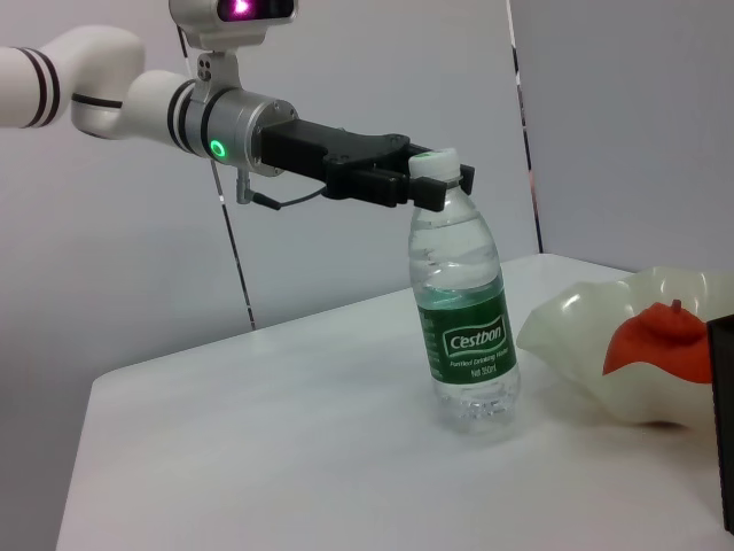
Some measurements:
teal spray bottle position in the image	Not in the image.
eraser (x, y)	Not in frame.
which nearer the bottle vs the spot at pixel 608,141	bottle
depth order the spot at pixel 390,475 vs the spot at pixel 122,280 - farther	spot at pixel 122,280
